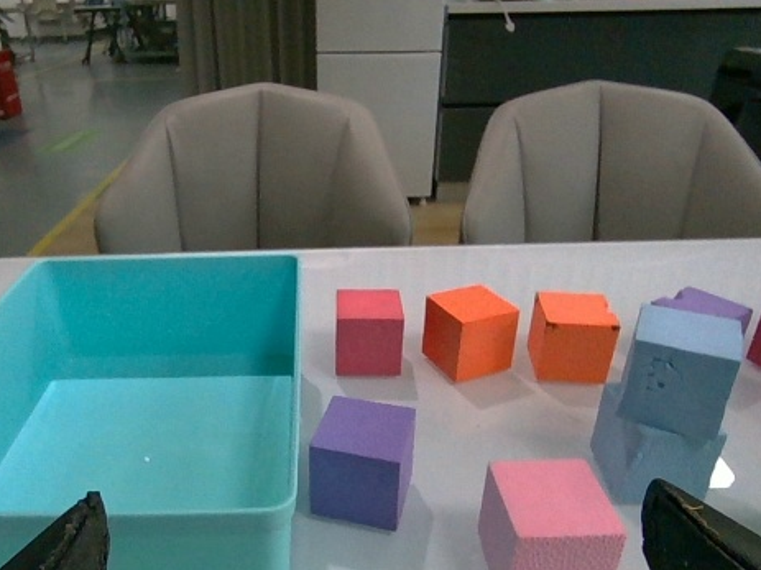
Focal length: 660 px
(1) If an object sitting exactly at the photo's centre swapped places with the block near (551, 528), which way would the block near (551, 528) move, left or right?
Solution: left
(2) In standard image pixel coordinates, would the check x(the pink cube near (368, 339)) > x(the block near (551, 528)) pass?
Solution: no
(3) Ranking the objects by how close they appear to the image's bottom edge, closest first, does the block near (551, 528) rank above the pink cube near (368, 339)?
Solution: yes
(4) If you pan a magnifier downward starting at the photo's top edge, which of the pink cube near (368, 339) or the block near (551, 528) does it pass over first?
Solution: the pink cube
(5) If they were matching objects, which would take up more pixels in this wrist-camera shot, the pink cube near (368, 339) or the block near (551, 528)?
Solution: the block
